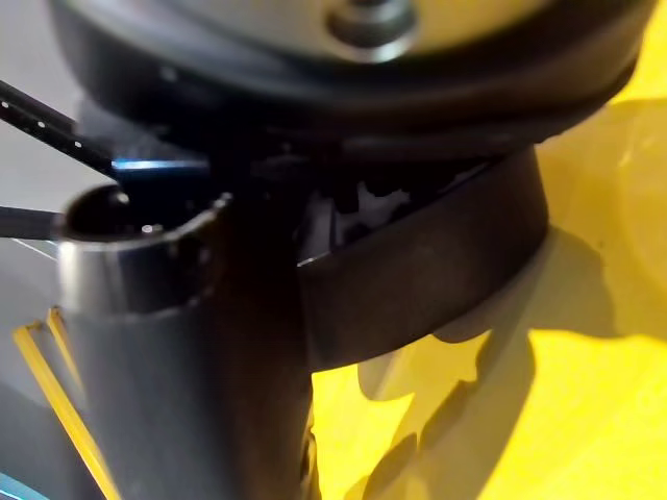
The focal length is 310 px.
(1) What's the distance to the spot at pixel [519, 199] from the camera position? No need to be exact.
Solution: Measured from the camera, the spot at pixel [519, 199] is 95 mm away.
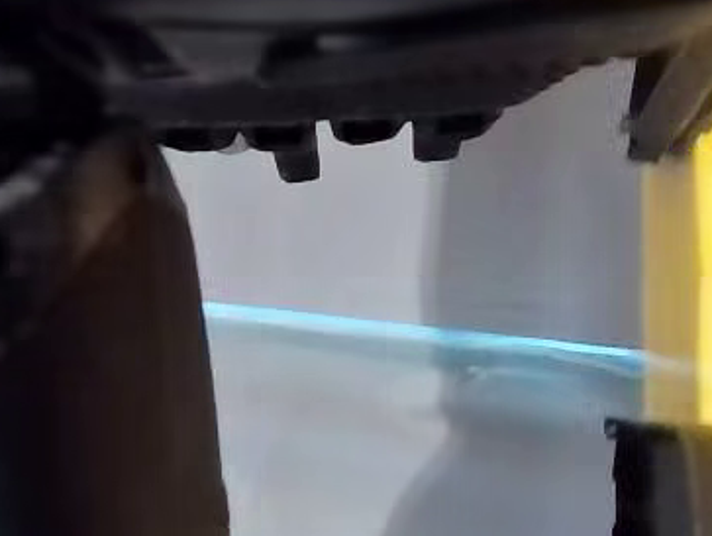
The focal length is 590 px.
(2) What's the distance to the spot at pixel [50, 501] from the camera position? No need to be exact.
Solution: Measured from the camera, the spot at pixel [50, 501] is 58 mm away.
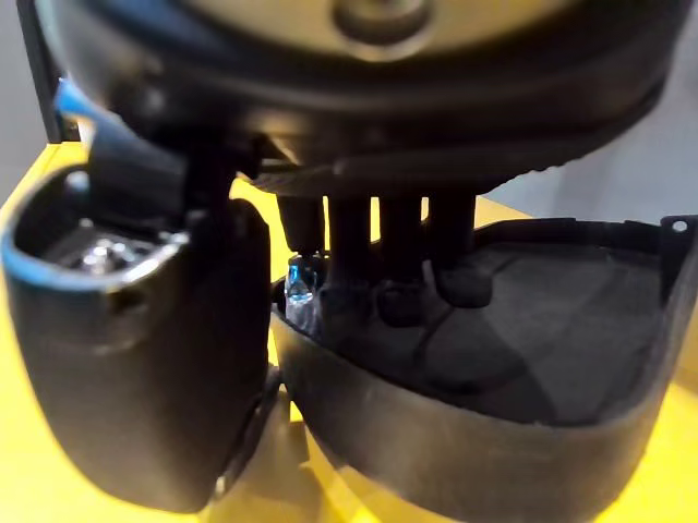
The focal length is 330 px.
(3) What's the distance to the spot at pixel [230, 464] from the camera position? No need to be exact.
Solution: Measured from the camera, the spot at pixel [230, 464] is 69 mm away.
